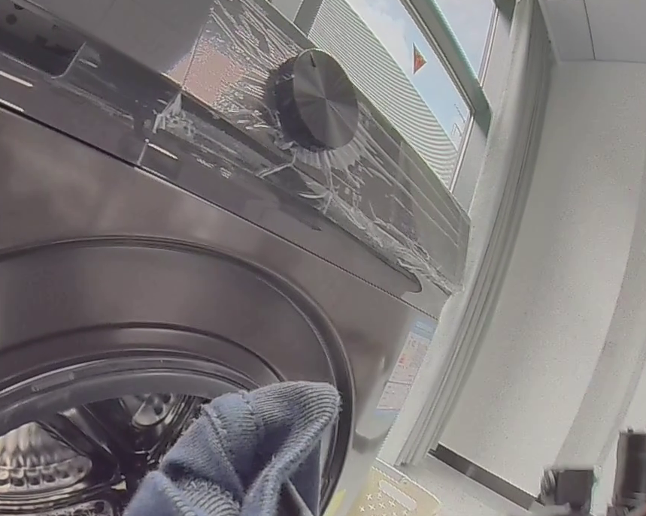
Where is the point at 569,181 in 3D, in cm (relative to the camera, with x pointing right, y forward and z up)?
(155.5, 229.7, 47.0)

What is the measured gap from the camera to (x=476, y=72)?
6.864 feet

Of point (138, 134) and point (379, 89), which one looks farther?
point (379, 89)

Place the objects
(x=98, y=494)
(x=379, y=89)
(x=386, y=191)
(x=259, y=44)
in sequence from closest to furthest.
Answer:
(x=259, y=44) < (x=386, y=191) < (x=98, y=494) < (x=379, y=89)

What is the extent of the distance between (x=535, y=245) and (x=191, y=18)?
2.556m

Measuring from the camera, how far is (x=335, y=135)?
227 mm

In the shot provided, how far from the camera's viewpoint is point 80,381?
0.164m

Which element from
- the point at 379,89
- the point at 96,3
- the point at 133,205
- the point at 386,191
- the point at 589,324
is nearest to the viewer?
the point at 96,3

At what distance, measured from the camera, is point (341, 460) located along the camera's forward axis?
1.214ft

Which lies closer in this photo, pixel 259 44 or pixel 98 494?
pixel 259 44

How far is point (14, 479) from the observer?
14.54 inches

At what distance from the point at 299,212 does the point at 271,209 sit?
2.1 centimetres

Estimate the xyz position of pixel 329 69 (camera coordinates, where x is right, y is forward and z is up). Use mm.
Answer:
(7, 220, 111)

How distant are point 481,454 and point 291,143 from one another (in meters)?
2.483

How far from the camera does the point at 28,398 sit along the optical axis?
5.71 inches

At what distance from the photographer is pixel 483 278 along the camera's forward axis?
2057 mm

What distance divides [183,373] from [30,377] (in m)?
0.086

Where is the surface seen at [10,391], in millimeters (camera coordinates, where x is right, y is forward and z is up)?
(-144, 139, -64)

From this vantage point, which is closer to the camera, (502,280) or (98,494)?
(98,494)

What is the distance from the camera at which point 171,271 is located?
194mm

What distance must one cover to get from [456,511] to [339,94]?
2040 mm

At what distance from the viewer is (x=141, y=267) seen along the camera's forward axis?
17.9 cm

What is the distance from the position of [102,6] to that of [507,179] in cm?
223.5
